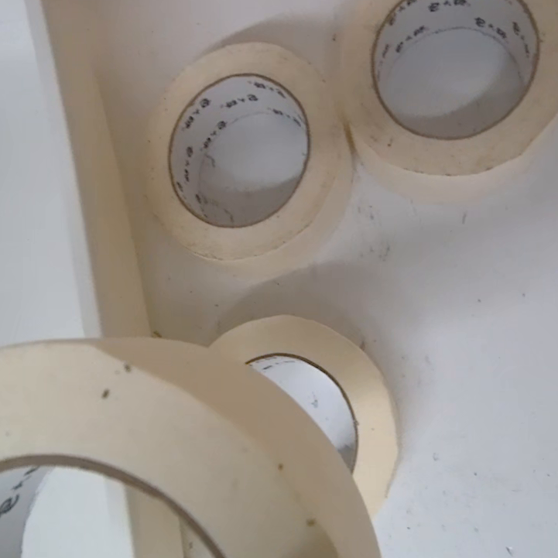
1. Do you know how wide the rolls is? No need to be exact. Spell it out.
One hundred eighteen millimetres.
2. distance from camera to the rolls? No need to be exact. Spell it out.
Two hundred eighty-three millimetres.
